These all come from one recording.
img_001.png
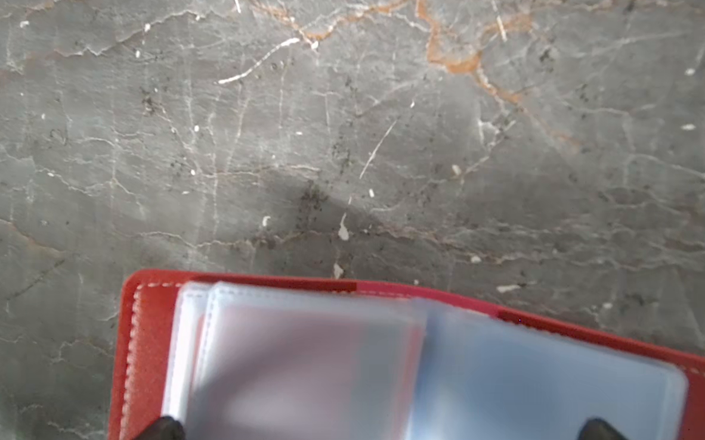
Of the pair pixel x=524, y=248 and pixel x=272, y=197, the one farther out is pixel x=272, y=197.
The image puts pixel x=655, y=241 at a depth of 0.10 m.
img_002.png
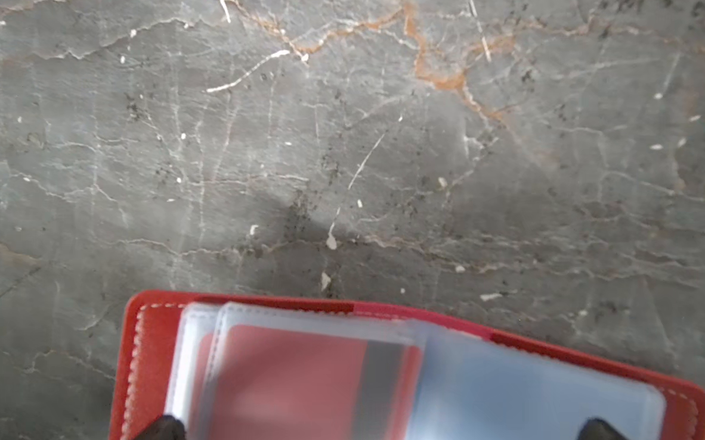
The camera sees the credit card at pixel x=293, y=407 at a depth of 0.11 m.
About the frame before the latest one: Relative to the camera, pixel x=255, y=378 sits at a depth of 0.10 m.
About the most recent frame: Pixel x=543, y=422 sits 0.11 m from the camera.
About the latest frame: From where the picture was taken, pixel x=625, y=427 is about 0.10 m away.
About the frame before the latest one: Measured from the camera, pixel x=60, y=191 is 0.17 m away.
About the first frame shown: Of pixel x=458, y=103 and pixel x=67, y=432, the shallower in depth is pixel x=458, y=103.
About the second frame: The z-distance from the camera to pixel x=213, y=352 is 0.10 m.
